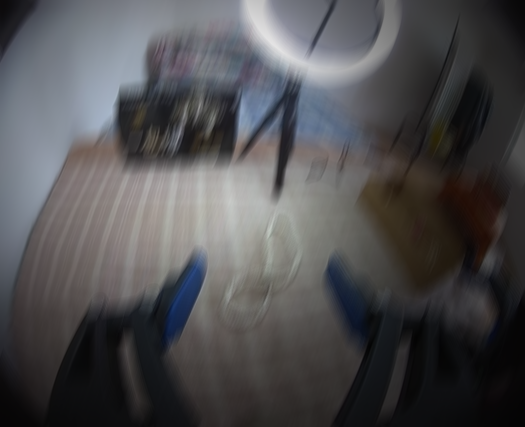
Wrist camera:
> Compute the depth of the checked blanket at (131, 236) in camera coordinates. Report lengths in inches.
Around 9.4 in.
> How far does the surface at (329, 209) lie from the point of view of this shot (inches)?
14.4 in, roughly.
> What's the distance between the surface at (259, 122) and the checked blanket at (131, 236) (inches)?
Just about 20.6 in.
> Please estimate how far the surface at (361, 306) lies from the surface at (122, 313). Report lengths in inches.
Roughly 4.0 in.
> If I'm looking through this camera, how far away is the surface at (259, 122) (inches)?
24.3 in or so.
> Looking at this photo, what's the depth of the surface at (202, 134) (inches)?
It's 13.8 in away.
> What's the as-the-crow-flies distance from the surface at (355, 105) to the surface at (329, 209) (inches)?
About 67.2 in.
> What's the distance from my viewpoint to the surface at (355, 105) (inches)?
Close to 62.0 in.
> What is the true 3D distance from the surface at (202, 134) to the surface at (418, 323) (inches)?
Roughly 15.4 in.
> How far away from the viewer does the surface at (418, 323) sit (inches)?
About 2.1 in from the camera.
